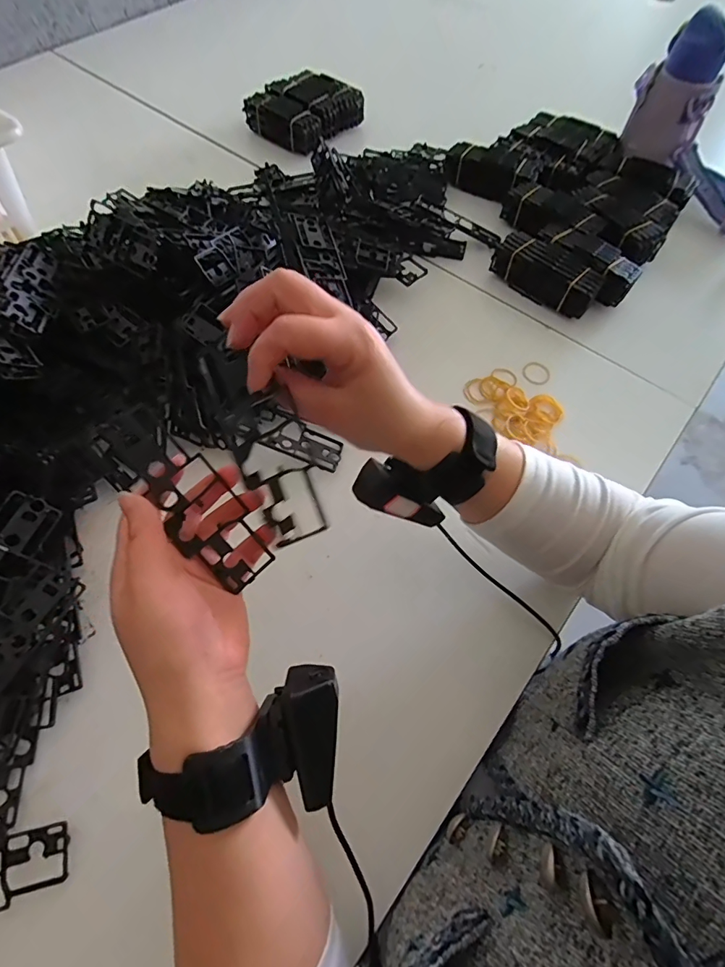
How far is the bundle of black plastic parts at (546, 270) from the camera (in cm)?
54.3
